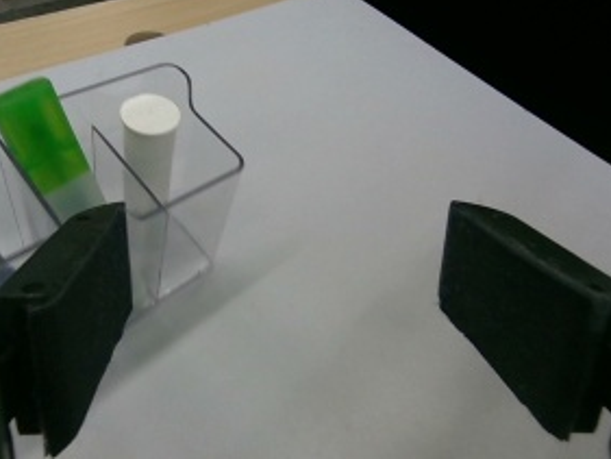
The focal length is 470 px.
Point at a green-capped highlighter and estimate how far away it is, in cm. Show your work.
Position in the image: (25, 109)
Edges: (19, 163), (74, 136)
Size in the image = √((74 − 19)² + (163 − 136)²) = 61 px
Actual size ≈ 2.2 cm
Distance = focal length × actual size ÷ size in the image = 470 × 2.2 ÷ 61 = 17.0 cm
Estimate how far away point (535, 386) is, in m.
0.074
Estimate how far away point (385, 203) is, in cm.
33.6
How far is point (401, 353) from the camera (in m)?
0.263
